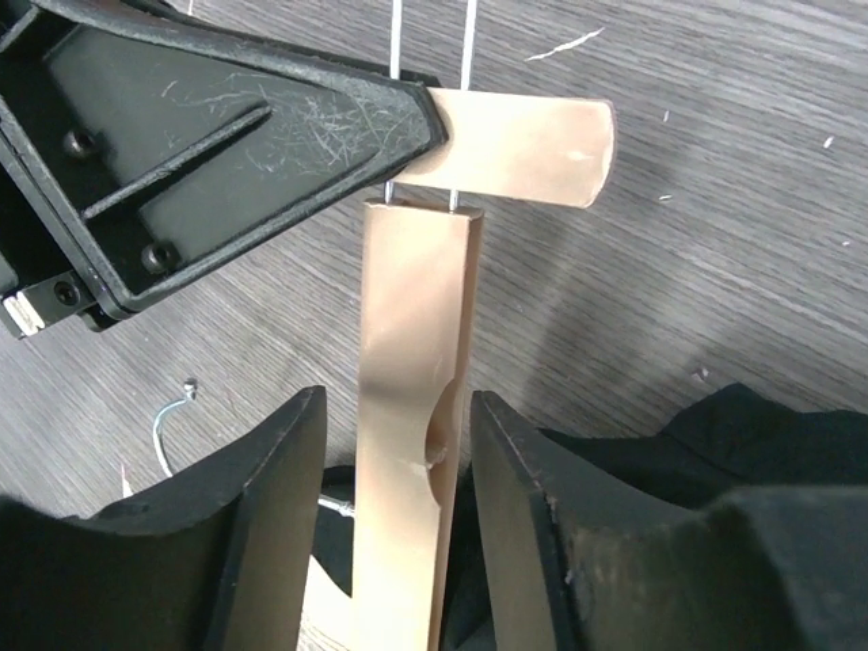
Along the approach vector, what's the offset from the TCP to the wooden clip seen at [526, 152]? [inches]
0.8
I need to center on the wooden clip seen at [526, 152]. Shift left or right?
right
